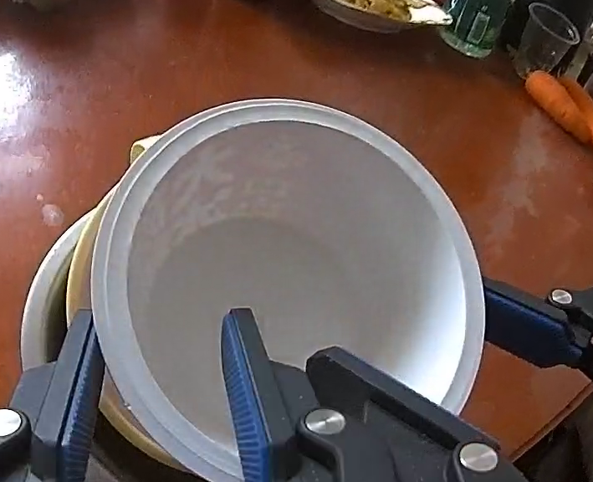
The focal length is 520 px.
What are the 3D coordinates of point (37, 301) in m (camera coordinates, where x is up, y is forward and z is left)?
(-0.022, 0.153, 0.084)

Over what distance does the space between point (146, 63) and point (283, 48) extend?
0.120 metres

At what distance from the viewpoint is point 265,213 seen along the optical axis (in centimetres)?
17.5

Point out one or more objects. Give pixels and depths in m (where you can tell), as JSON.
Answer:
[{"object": "yellowish bowl", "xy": [82, 267]}, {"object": "large white plastic bowl", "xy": [288, 260], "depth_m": 0.177}]

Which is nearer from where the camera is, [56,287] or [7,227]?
[56,287]

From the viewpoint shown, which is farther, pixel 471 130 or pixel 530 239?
pixel 471 130

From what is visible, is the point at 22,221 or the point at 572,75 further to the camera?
the point at 572,75

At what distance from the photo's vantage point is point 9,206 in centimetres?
22.4

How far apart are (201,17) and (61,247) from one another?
29.5 cm

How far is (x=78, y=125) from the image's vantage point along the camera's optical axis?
0.272 m

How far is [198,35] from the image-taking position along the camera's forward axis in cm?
37.2

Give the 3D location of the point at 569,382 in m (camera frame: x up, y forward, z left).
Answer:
(-0.087, 0.276, -0.173)

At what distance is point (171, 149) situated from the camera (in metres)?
0.133

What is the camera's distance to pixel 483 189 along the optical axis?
0.361m

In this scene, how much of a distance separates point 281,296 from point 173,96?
7.69 inches

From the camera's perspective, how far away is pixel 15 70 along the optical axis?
0.285 m

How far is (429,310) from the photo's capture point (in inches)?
6.12

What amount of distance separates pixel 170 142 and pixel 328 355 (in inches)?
2.72
